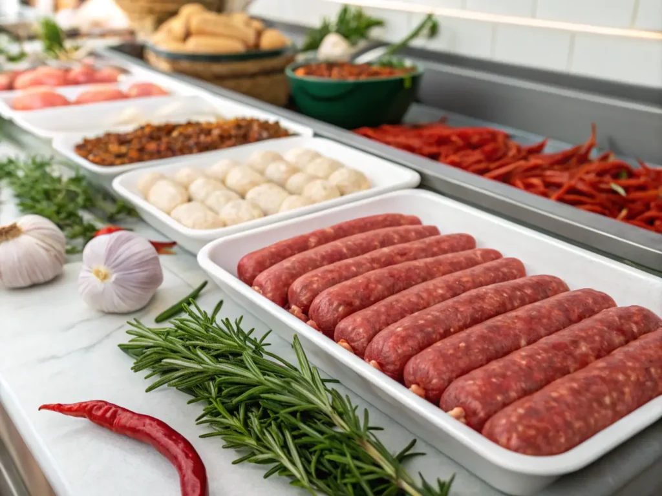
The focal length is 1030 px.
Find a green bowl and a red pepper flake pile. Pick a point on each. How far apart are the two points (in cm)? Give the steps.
Green bowl: at (354, 98), depth ~ 107.1 cm
Red pepper flake pile: at (174, 140), depth ~ 99.0 cm
Offset across the image ~ 18.3 cm
Depth offset = 107.1 - 99.0 = 8.1 cm
Straight-line distance = sqrt(offset across the image**2 + depth offset**2) = sqrt(18.3**2 + 8.1**2) = 20.0 cm
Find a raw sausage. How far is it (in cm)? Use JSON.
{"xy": [498, 338], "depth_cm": 66.5}
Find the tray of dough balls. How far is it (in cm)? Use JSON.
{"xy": [255, 186], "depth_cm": 90.7}
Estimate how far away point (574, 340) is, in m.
0.661
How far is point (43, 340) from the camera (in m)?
0.752
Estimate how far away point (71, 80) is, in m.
1.304
